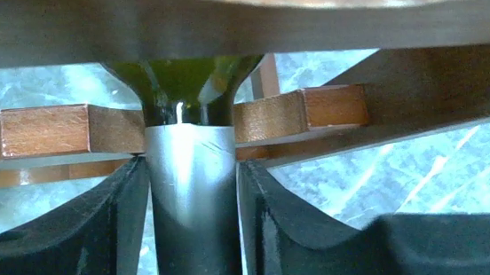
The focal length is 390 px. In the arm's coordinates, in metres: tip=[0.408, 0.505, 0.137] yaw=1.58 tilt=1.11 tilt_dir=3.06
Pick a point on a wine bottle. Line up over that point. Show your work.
Wine bottle: pixel (184, 88)
Spot straight below the gripper: (193, 166)
Error right in the image ≈ -0.008 m
Error up in the image ≈ 0.021 m
Image right, in the arm's axes = (cos(yaw), sin(yaw)) = (cos(1.58), sin(1.58)) = (-0.009, 1.000)
Image up, in the arm's axes = (-sin(yaw), cos(yaw)) = (-1.000, -0.009)
Move = error right × image right + error up × image up = -0.008 × (-0.009, 1.000) + 0.021 × (-1.000, -0.009) = (-0.021, -0.008) m
Target = tip + move = (0.408, 0.505) + (-0.021, -0.008) = (0.387, 0.497) m
Distance to move = √((-0.021)² + (-0.008)²) = 0.022 m
Lined up already (within 0.02 m)? 0.022 ≥ 0.02, so no
